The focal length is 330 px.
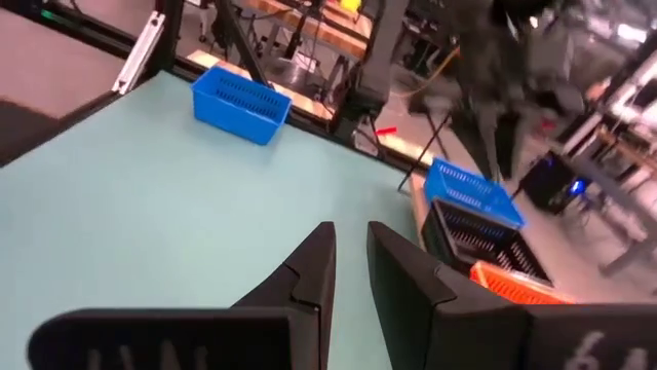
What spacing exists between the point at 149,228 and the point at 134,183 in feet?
0.237

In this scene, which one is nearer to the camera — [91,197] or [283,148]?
[91,197]

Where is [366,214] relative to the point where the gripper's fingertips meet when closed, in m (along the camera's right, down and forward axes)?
(0.054, 0.031, 0.432)

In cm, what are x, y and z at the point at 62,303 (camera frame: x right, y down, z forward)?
(-21.6, 9.8, 27.0)

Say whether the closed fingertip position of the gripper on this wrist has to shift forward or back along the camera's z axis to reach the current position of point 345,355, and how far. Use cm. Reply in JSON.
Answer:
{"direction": "forward", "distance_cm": 23.0}

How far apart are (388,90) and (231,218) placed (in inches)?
14.38

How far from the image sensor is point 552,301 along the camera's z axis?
38.0 centimetres

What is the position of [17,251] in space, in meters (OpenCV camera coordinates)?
(-0.267, 0.059, 0.286)

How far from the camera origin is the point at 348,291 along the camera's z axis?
40.3cm

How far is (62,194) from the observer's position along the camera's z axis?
344mm

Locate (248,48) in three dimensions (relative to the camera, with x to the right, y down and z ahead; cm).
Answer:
(-13.7, -23.5, 58.3)

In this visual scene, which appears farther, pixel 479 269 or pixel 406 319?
pixel 479 269

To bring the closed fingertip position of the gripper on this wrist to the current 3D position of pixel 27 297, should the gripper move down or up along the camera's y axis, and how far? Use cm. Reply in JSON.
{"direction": "down", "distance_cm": 7.2}

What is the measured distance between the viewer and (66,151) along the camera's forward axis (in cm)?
38.8

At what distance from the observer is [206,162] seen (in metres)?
0.476

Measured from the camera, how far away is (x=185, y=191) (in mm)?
418

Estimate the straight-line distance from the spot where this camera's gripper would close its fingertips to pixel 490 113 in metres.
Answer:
0.285

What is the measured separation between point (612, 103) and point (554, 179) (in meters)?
1.250

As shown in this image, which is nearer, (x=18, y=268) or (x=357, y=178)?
(x=18, y=268)

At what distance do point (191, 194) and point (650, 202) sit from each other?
145.45 inches

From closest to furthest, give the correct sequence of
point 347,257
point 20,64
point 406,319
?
1. point 406,319
2. point 347,257
3. point 20,64

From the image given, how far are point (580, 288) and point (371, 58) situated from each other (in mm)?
2683

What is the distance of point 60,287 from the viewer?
0.913 feet

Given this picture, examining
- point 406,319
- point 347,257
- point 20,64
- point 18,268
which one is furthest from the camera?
point 20,64

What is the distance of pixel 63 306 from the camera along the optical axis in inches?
10.57

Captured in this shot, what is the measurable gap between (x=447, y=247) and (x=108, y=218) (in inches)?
15.23

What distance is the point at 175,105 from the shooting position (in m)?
0.553
